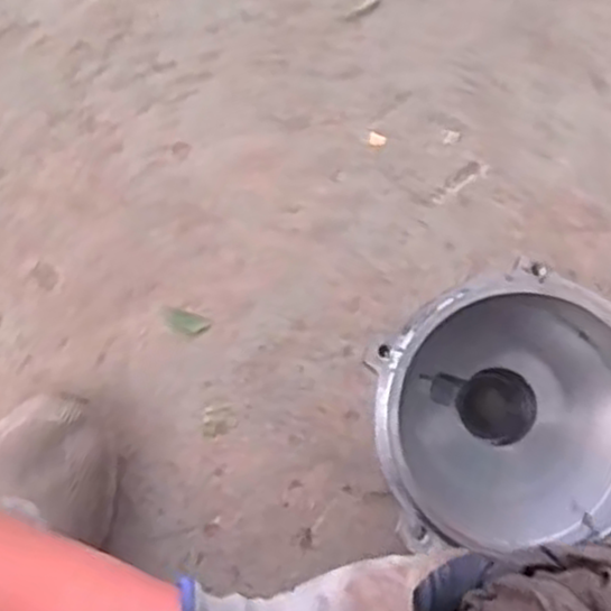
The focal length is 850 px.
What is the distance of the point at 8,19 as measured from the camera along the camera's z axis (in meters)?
0.71

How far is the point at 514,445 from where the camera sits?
0.62 m

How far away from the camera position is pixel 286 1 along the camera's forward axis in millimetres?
733

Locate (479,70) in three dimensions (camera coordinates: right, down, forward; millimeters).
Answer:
(149, -203, 727)

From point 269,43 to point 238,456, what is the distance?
35.2 cm

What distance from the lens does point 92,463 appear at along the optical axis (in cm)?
63.2

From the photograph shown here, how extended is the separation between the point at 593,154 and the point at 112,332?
426mm

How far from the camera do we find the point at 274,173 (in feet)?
2.35

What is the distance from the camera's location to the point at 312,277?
70.4 centimetres

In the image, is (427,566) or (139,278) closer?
(427,566)

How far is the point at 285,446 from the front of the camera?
677 millimetres

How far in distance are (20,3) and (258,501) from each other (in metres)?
0.47

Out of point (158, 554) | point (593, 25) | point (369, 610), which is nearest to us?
point (369, 610)

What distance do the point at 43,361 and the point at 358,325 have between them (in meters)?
0.26

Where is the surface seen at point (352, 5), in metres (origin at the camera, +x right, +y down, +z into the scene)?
(0.041, -0.263, 0.734)

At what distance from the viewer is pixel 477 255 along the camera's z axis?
705mm

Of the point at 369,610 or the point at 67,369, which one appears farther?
the point at 67,369

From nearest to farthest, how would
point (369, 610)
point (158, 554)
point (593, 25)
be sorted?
point (369, 610), point (158, 554), point (593, 25)

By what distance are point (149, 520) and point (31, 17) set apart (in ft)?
1.42

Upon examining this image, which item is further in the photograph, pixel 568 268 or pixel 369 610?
pixel 568 268

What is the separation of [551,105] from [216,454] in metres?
0.40

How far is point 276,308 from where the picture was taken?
0.70 metres

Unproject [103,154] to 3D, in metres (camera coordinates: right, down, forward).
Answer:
(-0.170, -0.127, 0.703)
